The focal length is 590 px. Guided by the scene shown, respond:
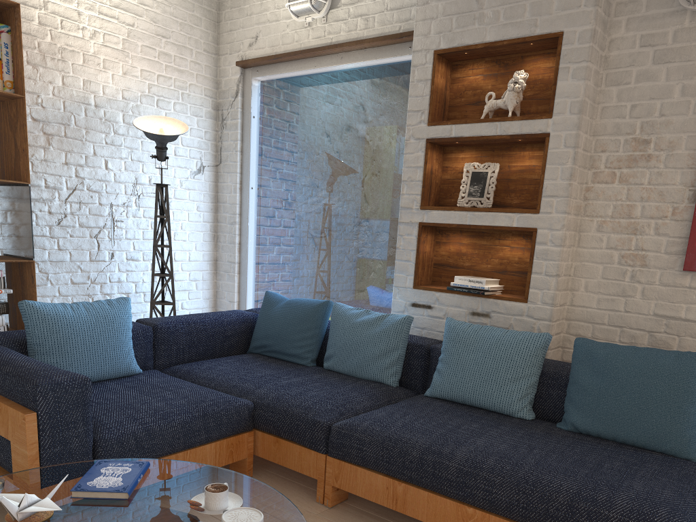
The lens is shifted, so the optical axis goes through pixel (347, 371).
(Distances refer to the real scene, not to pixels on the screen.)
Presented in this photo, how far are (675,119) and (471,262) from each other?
3.80 feet

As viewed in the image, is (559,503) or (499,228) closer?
(559,503)

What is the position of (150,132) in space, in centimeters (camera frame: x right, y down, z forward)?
(-123, -150, 370)

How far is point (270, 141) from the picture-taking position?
4284 millimetres

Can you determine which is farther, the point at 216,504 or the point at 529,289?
the point at 529,289

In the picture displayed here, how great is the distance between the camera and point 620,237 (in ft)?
9.37

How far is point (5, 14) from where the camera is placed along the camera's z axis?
9.86 ft

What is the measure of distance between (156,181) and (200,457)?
7.92 feet

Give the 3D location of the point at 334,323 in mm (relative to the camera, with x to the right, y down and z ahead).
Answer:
(-74, -266, 3311)

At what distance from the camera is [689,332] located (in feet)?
8.97

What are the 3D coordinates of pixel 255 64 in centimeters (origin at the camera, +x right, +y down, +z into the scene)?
(-64, -214, 414)

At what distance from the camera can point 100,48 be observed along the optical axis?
145 inches

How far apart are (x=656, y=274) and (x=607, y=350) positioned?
2.04ft

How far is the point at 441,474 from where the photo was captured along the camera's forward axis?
2.20 metres

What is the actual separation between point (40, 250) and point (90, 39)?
133 cm

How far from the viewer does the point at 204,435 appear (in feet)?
8.42

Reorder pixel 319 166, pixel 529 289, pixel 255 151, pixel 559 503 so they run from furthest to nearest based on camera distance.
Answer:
1. pixel 255 151
2. pixel 319 166
3. pixel 529 289
4. pixel 559 503

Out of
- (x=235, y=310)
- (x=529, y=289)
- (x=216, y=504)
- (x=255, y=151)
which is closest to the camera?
(x=216, y=504)

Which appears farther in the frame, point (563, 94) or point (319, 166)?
point (319, 166)

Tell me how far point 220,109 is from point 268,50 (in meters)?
0.60

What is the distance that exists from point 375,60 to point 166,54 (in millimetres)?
1488

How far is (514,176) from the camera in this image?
3.13m

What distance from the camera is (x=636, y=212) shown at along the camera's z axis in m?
2.80
